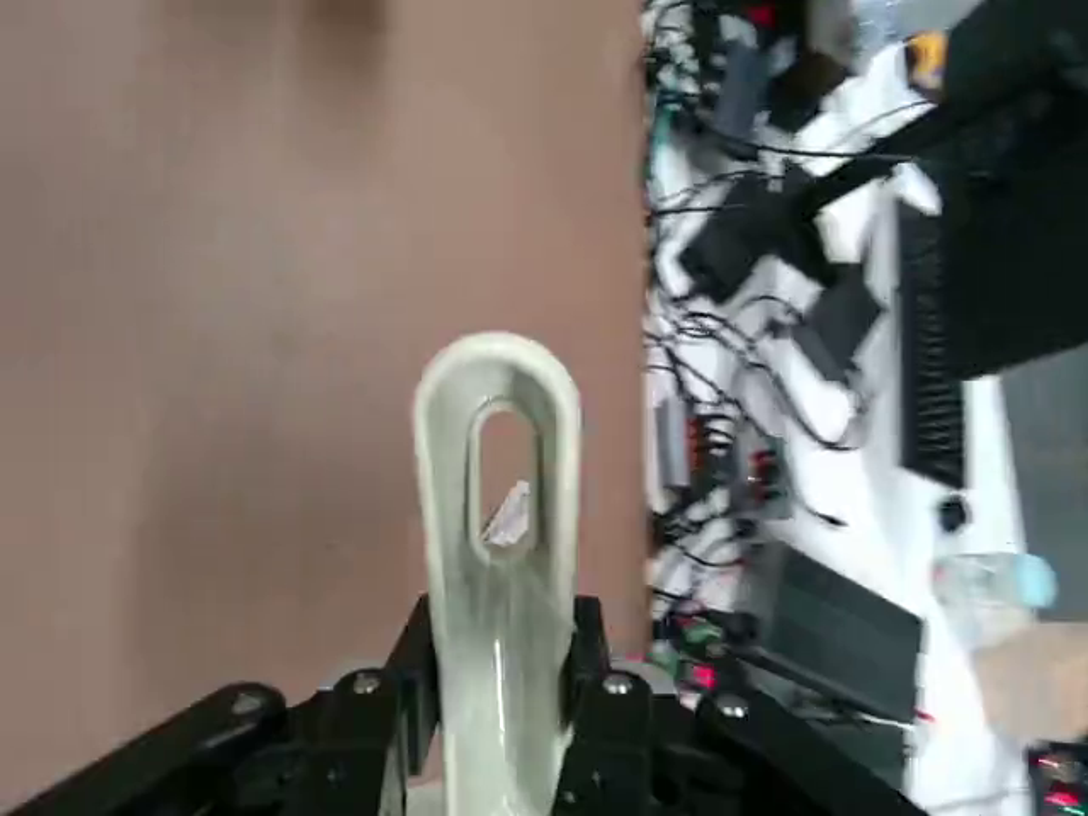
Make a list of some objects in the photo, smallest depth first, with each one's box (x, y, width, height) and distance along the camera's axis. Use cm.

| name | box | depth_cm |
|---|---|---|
| gray power supply | [734, 541, 187, 181] | 66.2 |
| black monitor | [923, 0, 165, 379] | 67.7 |
| black power adapter | [792, 265, 92, 121] | 82.2 |
| black keyboard | [898, 202, 68, 288] | 88.8 |

